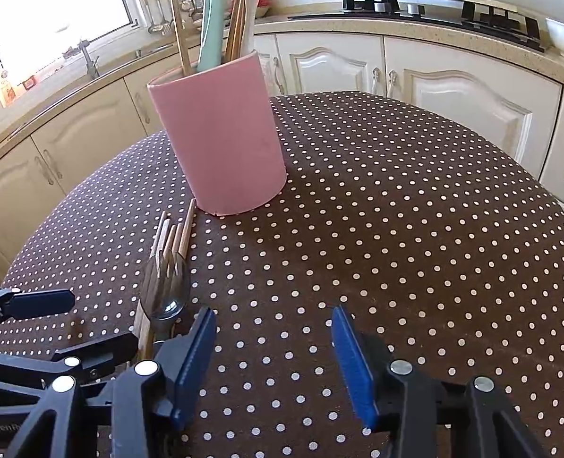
Is distance camera to the point at 219,441 smaller than 240 mm? Write 1 for yes and 0 for no. -> 1
what is distance between the point at 224,217 and the point at 405,7
In millimeters, please. -> 796
Quick one: depth of the point at 405,7 in millimeters? -> 572
Depth to the point at 241,279, please. In millimeters, please. -> 171
From where this photo was taken, how far away is the point at 316,230 in millimeters? -> 190
